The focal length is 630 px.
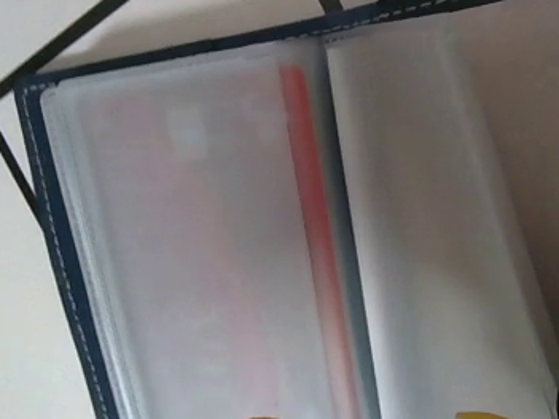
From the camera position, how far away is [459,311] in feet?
0.359

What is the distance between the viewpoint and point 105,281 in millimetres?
152

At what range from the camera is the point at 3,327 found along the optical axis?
195 mm

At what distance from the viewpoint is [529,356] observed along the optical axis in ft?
0.340

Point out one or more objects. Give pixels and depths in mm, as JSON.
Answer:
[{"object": "red credit card", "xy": [308, 225], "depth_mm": 124}]

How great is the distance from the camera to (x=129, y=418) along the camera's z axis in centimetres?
16.5

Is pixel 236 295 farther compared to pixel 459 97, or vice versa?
pixel 236 295

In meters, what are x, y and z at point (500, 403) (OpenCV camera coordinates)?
(0.039, 0.034, 0.106)

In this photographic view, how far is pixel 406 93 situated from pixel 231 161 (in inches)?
1.54

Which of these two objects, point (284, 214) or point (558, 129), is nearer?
point (558, 129)

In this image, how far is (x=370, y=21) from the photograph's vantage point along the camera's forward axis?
117 mm

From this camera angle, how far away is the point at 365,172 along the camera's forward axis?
0.115m

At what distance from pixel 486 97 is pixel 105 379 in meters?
0.120

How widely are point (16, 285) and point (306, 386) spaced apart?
9.7 cm

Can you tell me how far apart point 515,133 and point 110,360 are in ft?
0.373

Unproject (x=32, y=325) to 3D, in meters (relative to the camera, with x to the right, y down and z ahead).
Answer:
(-0.070, 0.033, 0.189)

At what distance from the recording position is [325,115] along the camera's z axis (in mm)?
119
